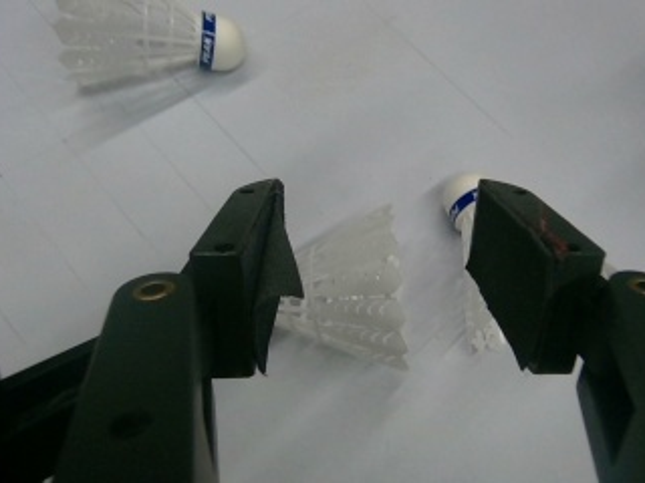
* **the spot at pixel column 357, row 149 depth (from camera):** 8.8 inches.
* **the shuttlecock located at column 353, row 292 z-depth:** 5.9 inches.
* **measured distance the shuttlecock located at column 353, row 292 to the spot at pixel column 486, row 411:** 3.5 inches.
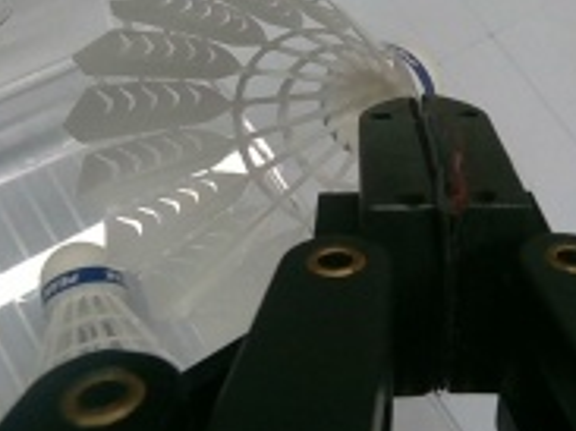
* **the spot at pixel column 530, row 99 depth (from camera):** 11.3 inches.
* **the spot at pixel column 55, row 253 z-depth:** 9.8 inches.
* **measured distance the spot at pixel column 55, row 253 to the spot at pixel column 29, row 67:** 3.1 inches.
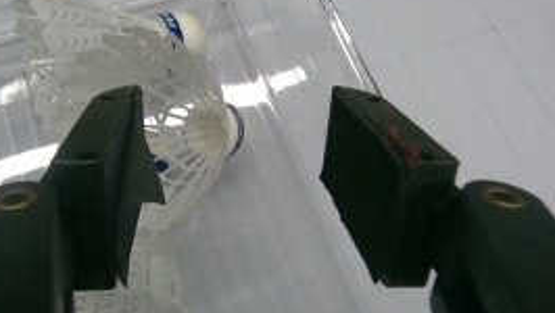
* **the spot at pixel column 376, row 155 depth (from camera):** 3.6 inches.
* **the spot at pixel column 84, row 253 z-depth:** 3.1 inches.
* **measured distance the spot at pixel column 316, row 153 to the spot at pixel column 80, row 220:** 6.1 inches.
